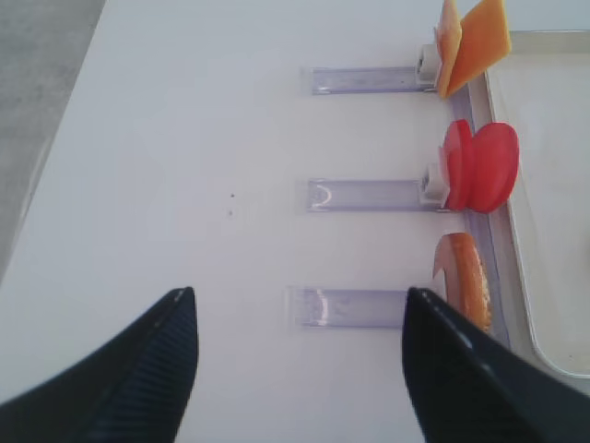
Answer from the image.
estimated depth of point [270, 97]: 518 mm
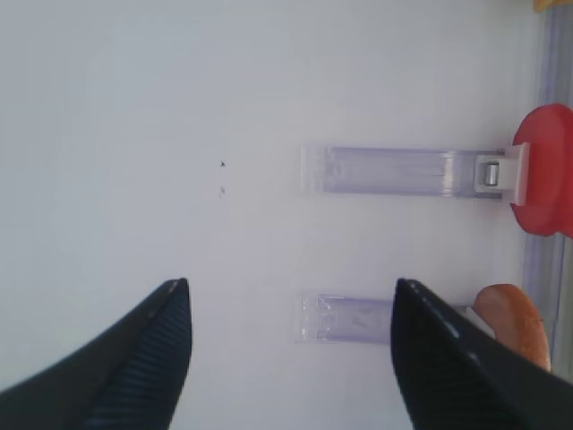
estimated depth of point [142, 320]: 92 mm
